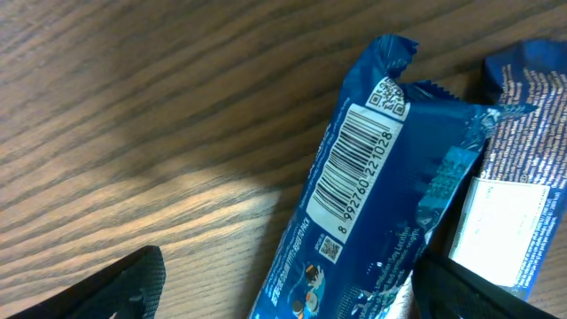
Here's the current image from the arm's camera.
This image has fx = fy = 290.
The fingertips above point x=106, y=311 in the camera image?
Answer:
yes
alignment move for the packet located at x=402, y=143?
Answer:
right: 1.3 in / up: 1.7 in
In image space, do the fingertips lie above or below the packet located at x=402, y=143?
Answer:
below
